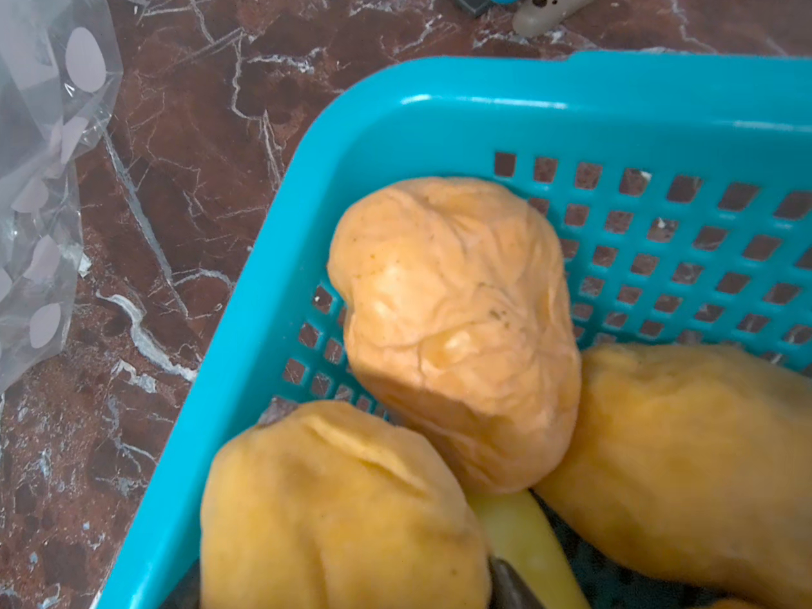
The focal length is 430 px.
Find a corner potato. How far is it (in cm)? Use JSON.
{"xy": [444, 266], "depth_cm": 9.9}
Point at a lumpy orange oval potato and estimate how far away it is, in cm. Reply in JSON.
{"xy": [728, 478], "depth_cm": 10.7}
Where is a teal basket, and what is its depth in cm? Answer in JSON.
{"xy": [758, 196], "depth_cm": 9.8}
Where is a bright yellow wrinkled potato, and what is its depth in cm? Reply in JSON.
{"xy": [526, 545], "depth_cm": 13.0}
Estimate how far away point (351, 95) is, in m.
0.123
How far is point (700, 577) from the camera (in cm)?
11.3
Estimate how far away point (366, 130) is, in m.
0.120
